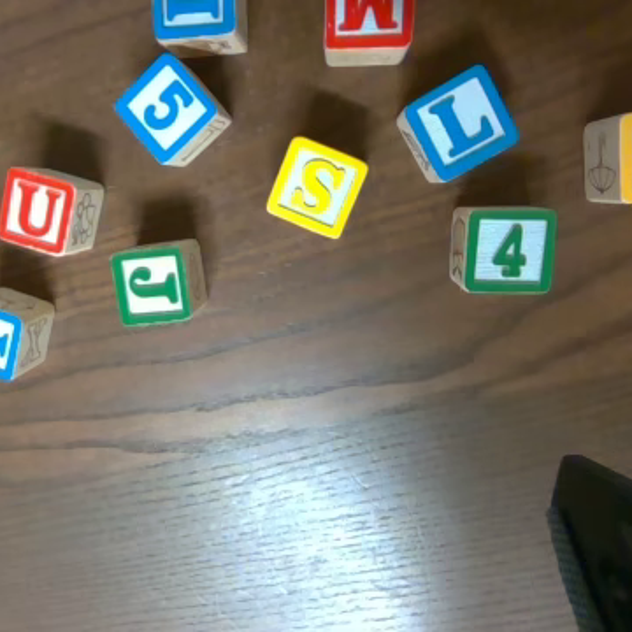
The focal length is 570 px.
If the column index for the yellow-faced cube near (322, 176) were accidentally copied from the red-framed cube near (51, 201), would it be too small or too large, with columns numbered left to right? too small
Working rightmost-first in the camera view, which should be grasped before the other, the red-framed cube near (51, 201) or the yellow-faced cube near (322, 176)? the yellow-faced cube
